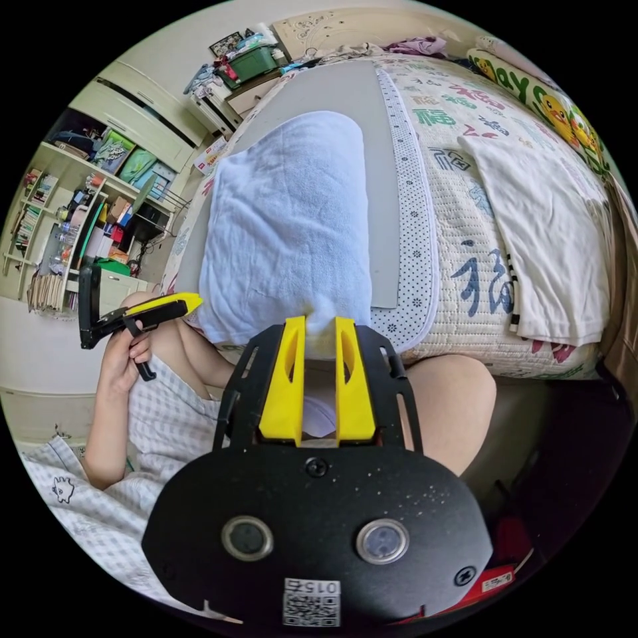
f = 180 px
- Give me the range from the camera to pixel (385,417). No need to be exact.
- 6 cm.
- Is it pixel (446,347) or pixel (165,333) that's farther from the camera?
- Pixel (165,333).
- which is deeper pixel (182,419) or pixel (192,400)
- Pixel (192,400).
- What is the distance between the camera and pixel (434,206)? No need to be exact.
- 24 cm.
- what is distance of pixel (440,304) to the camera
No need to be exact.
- 23 cm.
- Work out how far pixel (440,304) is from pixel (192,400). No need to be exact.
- 53 cm.
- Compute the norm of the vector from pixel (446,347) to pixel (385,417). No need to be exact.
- 24 cm.
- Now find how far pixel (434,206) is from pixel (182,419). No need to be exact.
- 64 cm.
